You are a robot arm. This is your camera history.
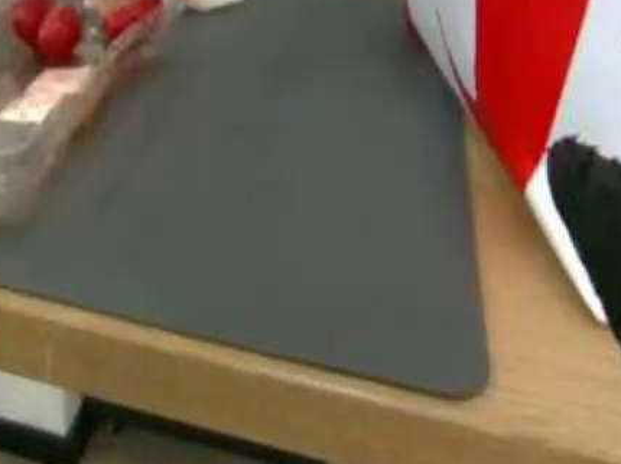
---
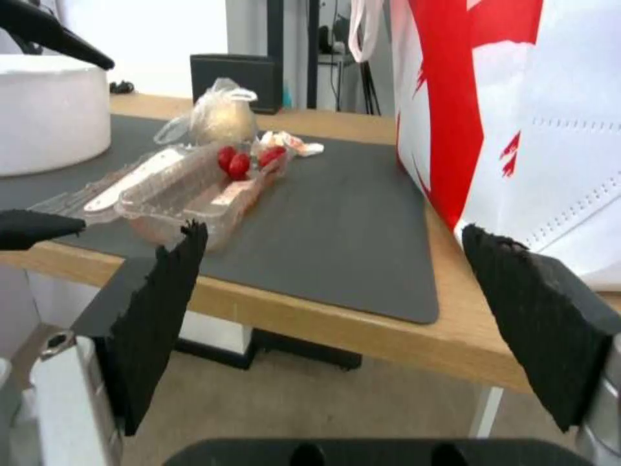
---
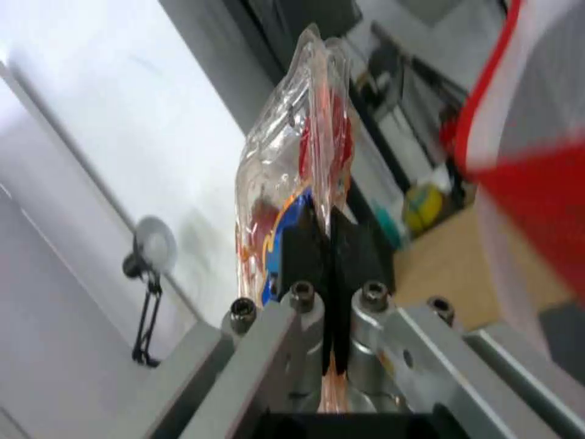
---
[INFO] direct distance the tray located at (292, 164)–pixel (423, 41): 108.7 in
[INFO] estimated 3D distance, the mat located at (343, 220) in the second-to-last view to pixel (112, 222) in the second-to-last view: 8.9 in
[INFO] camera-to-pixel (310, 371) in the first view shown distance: 9.3 in
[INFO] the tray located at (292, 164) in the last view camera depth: 5.8 in
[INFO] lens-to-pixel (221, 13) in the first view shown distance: 18.5 in
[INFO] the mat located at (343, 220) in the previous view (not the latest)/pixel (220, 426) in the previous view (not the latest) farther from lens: pixel (220, 426) in the previous view (not the latest)
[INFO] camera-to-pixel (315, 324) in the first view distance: 9.9 in
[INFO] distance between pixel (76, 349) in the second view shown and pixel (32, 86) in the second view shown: 16.4 in
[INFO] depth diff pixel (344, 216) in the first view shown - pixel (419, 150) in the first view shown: -2.0 in
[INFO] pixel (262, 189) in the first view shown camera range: 12.2 in
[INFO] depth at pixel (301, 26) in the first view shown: 18.4 in
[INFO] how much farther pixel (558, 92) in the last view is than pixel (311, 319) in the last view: 3.4 in
